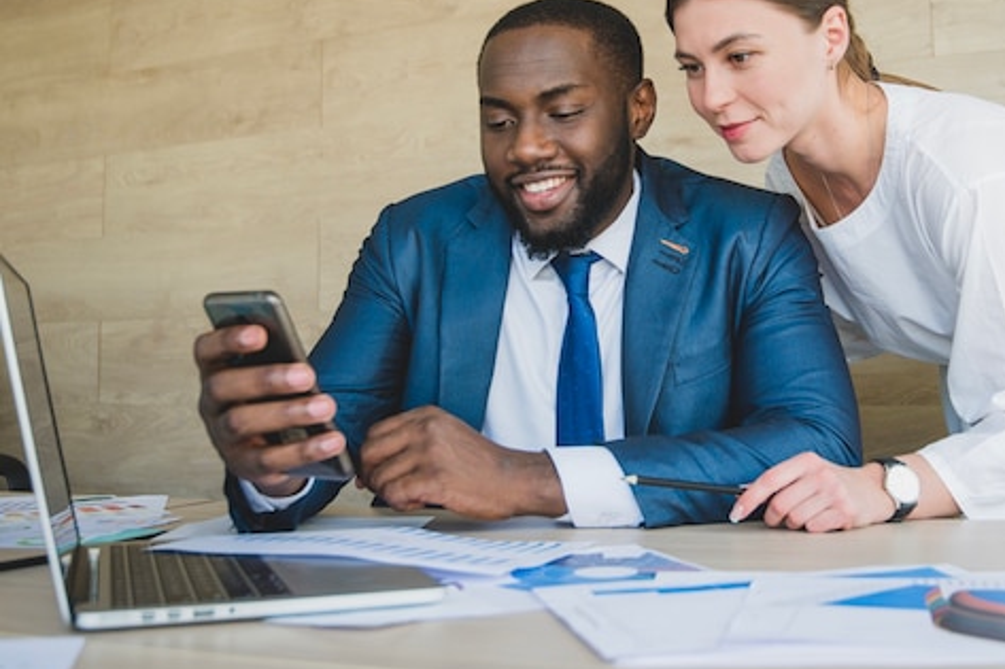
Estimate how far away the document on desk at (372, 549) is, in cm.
96.1
